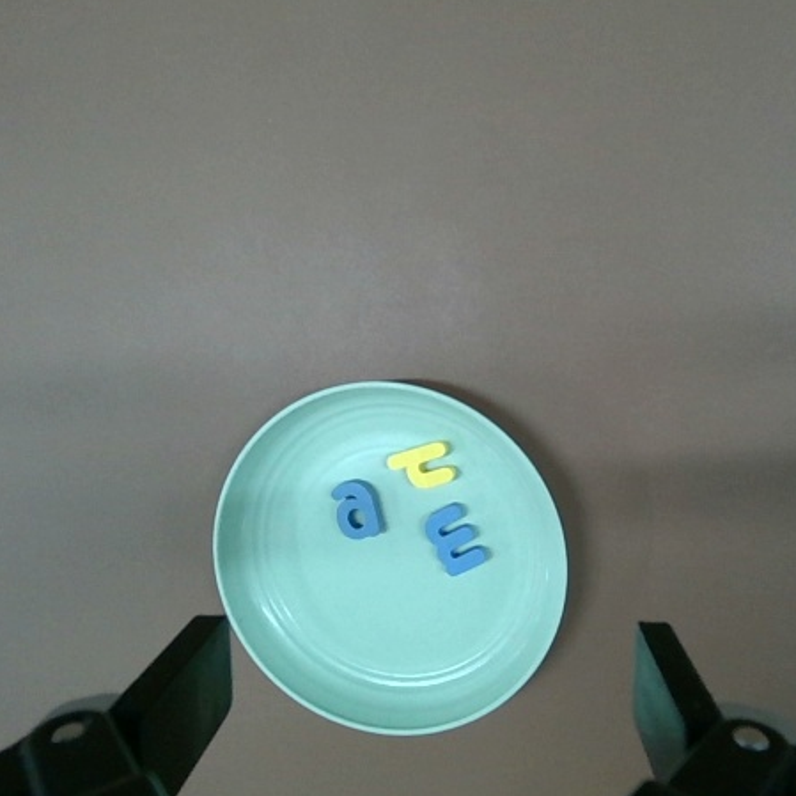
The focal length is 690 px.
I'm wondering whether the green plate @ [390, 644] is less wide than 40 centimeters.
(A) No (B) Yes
(B)
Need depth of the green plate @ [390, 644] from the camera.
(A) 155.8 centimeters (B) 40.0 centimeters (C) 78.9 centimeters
(B)
